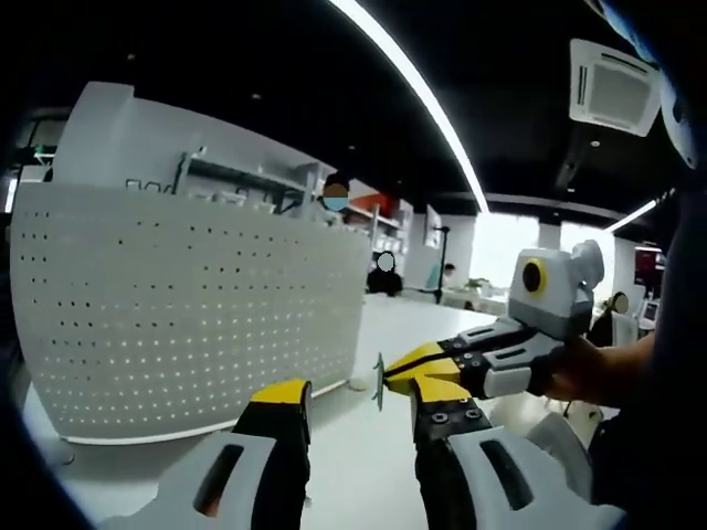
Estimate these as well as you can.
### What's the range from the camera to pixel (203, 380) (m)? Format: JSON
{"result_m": 0.27}

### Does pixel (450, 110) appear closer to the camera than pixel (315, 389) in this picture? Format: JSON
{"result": false}

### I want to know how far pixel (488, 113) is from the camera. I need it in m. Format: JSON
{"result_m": 2.04}

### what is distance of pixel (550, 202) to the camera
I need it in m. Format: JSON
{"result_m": 3.68}

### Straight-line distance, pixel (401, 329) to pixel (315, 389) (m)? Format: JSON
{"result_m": 0.71}

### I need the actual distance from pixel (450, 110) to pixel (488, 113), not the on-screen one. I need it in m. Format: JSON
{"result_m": 0.50}

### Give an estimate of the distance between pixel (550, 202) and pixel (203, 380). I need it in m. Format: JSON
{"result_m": 5.85}

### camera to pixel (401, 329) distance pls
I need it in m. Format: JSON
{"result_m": 1.12}

